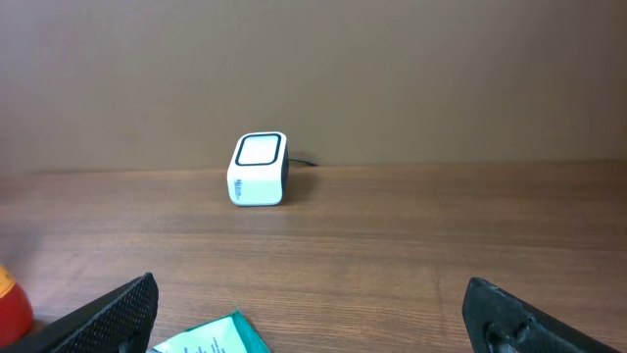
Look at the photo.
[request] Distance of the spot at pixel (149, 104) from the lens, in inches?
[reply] The spot at pixel (149, 104) sits about 25.3 inches away.
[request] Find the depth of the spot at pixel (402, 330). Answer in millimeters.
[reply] 290 millimeters or so.
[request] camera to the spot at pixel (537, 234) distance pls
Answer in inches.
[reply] Estimated at 15.5 inches.
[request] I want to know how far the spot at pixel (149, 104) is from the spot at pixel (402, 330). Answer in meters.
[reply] The distance is about 0.612 meters.
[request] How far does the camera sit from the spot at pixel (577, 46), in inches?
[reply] The depth is 19.0 inches.
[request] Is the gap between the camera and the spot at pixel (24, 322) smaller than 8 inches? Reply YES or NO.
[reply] NO
